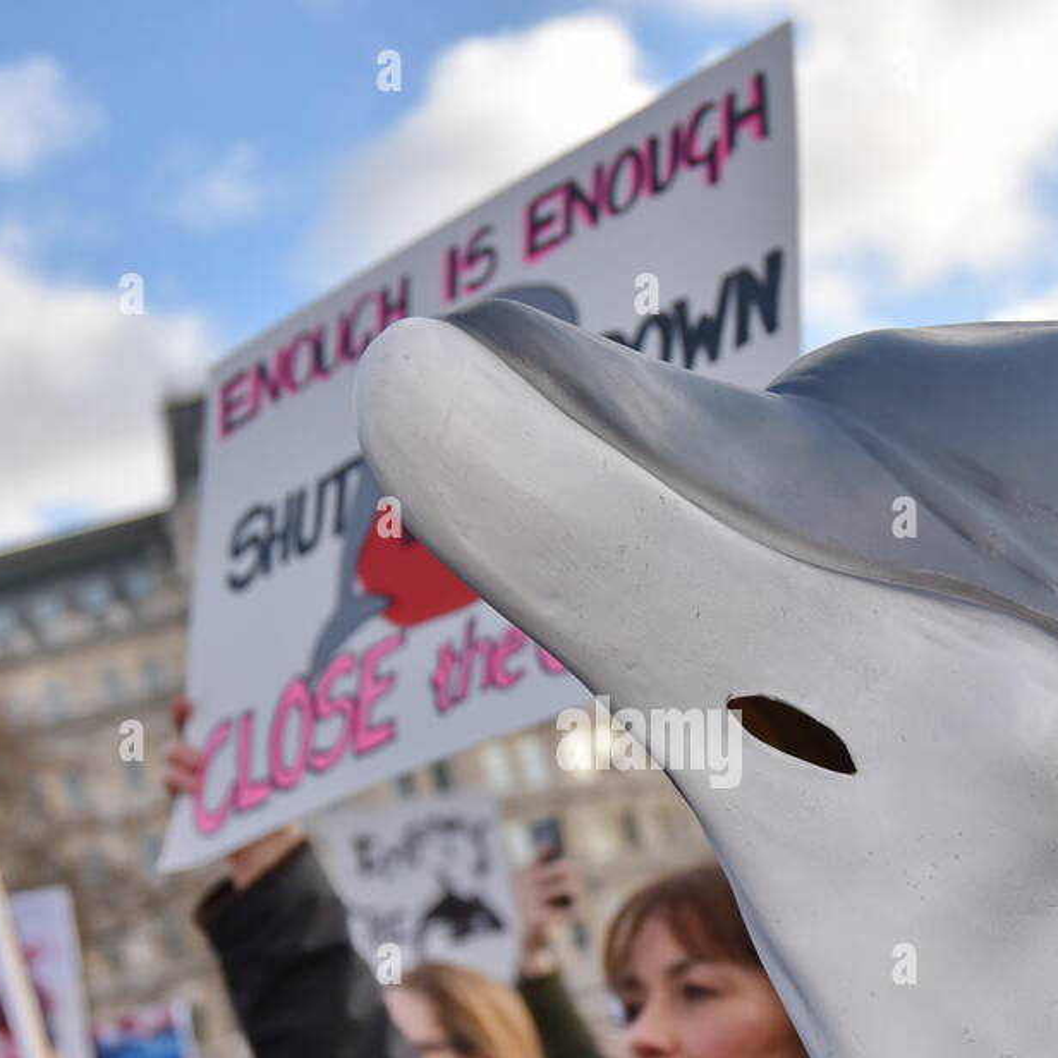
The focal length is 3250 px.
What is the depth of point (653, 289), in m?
2.686
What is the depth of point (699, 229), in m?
2.677
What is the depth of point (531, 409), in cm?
142.0
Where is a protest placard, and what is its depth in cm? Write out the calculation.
Position in the image: (315, 517)
Opposite edges: (160, 864), (784, 28)
Apparent span = √((784 - 160)² + (864 - 28)²) = 1043 px
Real span ≈ 87.5 cm
Distance = focal length × real span / apparent span = 3250 × 87.5 / 1043 = 272.7 cm
